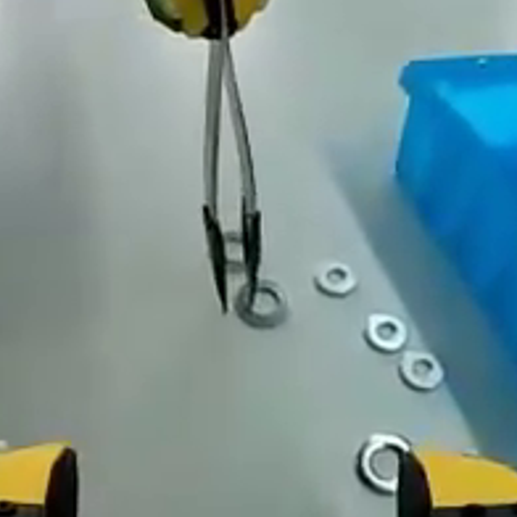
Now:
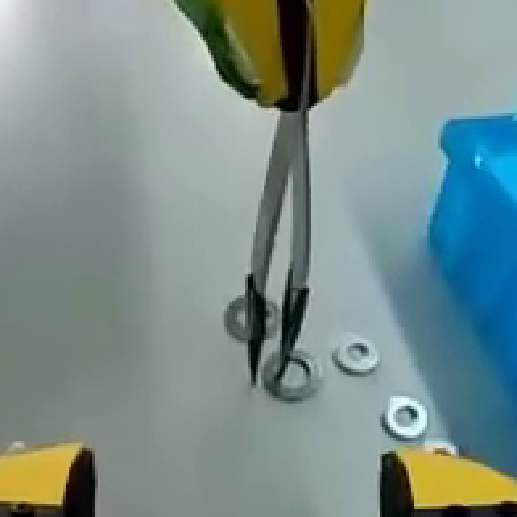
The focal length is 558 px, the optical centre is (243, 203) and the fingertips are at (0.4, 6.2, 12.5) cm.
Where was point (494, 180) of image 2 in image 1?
[457, 117]
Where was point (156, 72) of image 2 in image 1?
[120, 51]
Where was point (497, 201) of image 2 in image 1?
[461, 137]
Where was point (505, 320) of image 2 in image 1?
[472, 242]
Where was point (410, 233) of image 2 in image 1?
[379, 171]
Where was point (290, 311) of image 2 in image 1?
[249, 238]
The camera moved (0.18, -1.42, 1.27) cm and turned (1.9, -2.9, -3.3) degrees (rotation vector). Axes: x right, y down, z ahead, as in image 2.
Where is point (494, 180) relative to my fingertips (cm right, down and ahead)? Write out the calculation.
Match in image 1: (457, 117)
Lens distortion: too large to triangulate
Estimated depth ≈ 16.7 cm
Right of the camera ≈ 8.1 cm
Down from the camera ≈ -0.7 cm
Offset = (right, down, depth) - fingertips = (8.1, -0.7, 16.7) - (0.4, 6.2, 12.5) = (7.7, -6.9, 4.2) cm
Between the fingers? no
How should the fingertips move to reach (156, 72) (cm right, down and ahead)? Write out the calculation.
Match in image 1: (120, 51)
Lens distortion: too large to triangulate
Estimated depth ≈ 31.8 cm
Right of the camera ≈ -5.1 cm
Down from the camera ≈ -7.7 cm
Offset = (right, down, depth) - fingertips = (-5.1, -7.7, 31.8) - (0.4, 6.2, 12.5) = (-5.5, -13.9, 19.3) cm
Between the fingers? no
